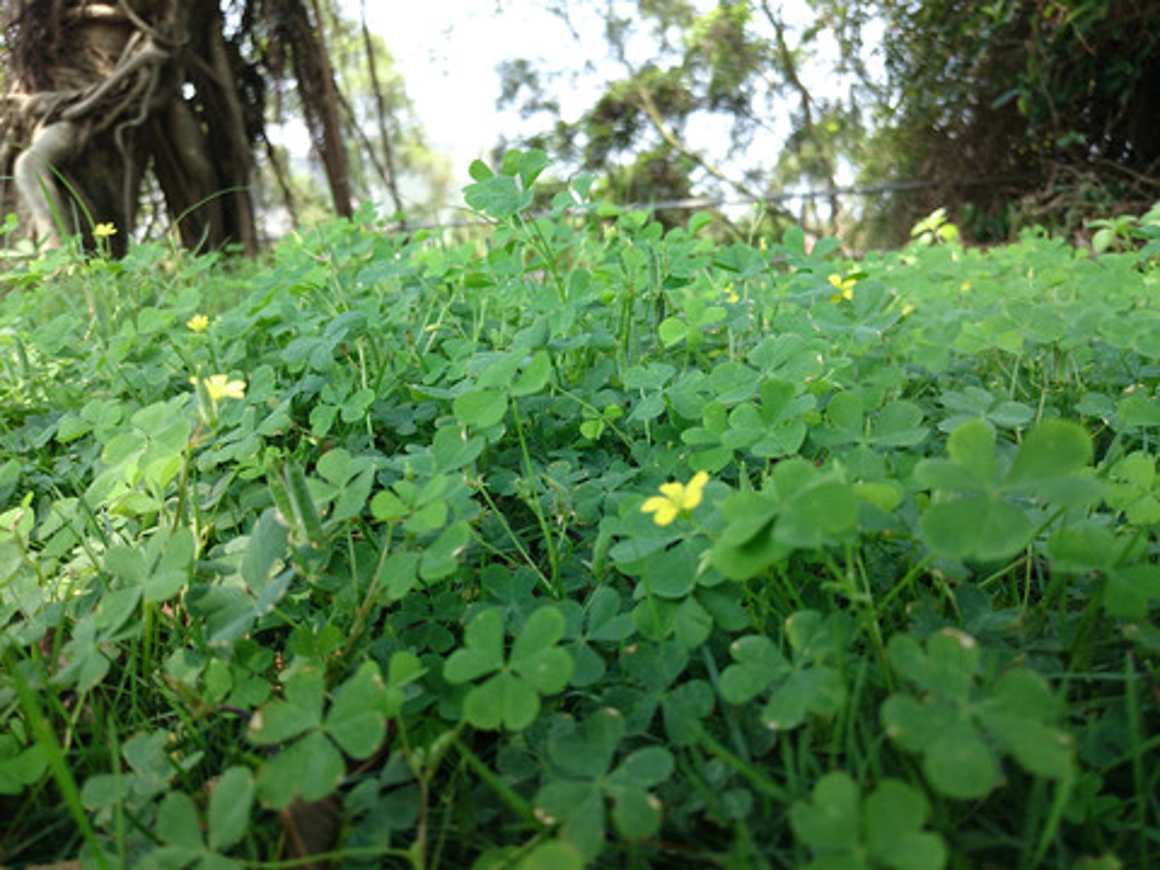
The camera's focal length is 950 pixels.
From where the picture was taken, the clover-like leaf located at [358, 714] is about 11.9 centimeters away.
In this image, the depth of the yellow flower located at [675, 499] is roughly 13.2 centimeters.
